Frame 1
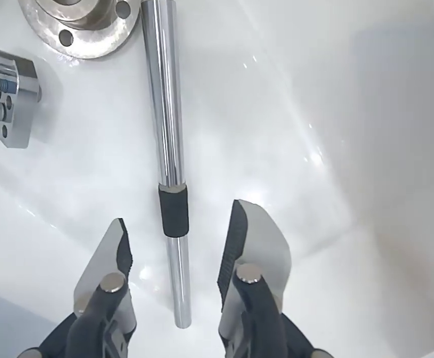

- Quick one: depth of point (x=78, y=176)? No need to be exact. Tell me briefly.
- 0.15 m or so.
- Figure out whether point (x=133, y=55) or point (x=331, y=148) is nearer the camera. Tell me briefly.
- Point (x=133, y=55), by the look of it.
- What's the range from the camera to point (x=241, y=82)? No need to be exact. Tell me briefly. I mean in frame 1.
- Roughly 0.15 m.
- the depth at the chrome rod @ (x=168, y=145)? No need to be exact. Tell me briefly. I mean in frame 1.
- 0.14 m.
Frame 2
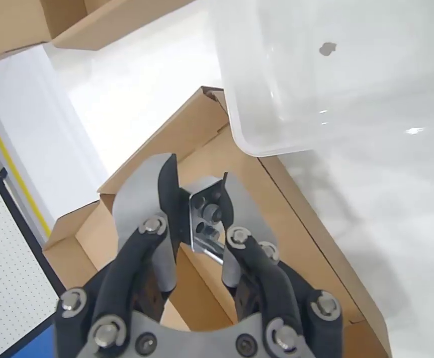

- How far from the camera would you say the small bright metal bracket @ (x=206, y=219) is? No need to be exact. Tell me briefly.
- Approximately 0.13 m.
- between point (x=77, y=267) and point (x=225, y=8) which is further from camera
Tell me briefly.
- The more distant is point (x=77, y=267).
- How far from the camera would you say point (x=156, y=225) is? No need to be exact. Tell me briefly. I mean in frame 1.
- 0.18 m.
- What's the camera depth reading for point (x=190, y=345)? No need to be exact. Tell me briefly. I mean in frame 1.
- Somewhere near 0.24 m.
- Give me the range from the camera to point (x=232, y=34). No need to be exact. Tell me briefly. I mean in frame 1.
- It's 0.13 m away.
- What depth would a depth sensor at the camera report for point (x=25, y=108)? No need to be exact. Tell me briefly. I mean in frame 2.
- Roughly 1.27 m from the viewpoint.
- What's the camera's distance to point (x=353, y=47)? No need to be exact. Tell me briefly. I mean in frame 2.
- It's about 0.22 m away.
